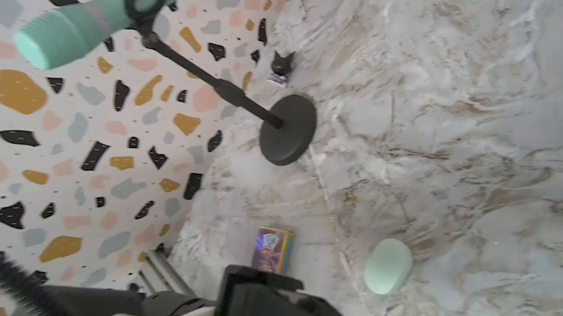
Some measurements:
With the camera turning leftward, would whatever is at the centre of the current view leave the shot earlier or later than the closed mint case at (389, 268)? Later
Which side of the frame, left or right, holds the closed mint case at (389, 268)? Right
